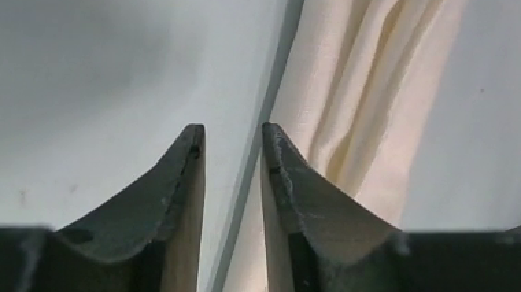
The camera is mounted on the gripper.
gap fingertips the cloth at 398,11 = 11 cm
